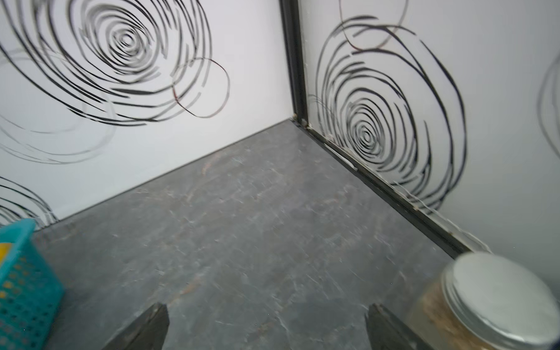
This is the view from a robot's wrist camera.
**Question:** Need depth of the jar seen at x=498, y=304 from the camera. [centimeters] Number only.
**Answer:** 11.6

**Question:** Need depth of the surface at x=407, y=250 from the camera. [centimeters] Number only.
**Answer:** 25.4

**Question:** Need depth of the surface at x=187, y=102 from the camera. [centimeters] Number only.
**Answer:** 44.7

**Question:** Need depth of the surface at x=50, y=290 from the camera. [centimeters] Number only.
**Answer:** 26.1

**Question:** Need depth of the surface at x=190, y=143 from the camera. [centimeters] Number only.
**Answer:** 49.1

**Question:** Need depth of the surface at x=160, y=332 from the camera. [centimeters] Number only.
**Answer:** 8.2

